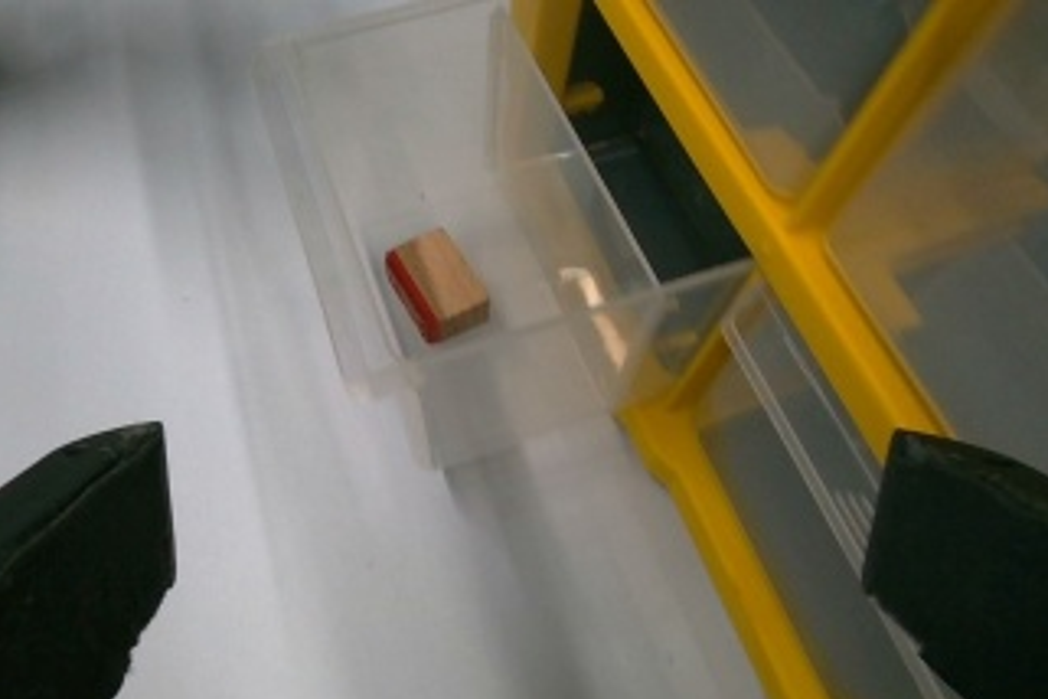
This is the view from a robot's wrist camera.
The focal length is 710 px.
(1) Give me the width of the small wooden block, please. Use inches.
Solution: 1.1 inches
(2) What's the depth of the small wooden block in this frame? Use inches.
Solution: 9.8 inches
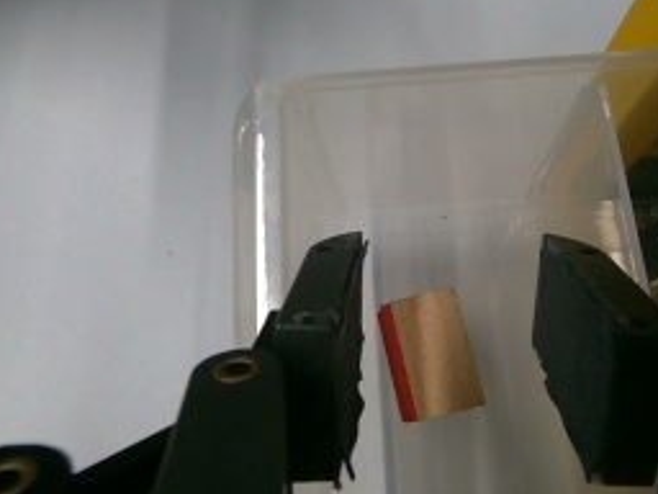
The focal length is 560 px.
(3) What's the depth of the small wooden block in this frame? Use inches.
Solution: 6.5 inches
